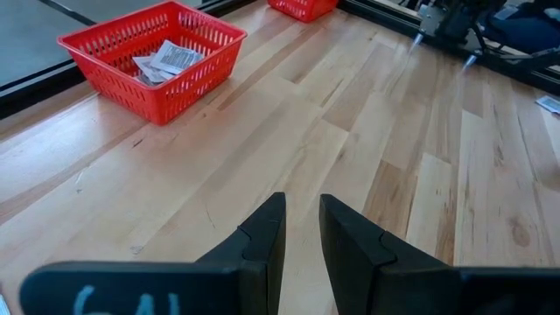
please estimate depth for the spot at pixel <542, 140>
Use centimeters. Digits only.
Answer: 40.9
Is the spot at pixel <241, 222> farther from the camera than the spot at pixel <402, 21>, or is it the other way around?
Answer: spot at pixel <402, 21>
camera to the spot at pixel <363, 167> distance pls
Use centimeters. Digits only.
Answer: 30.2
